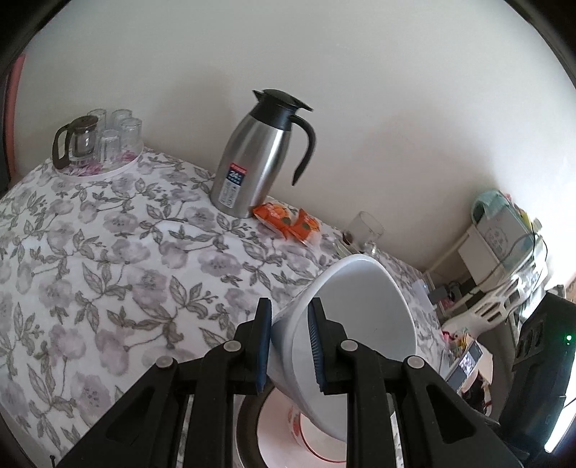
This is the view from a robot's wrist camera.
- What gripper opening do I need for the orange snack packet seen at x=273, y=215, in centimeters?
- 8.1 cm
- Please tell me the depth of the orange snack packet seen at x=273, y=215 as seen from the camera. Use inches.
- 18.8 in
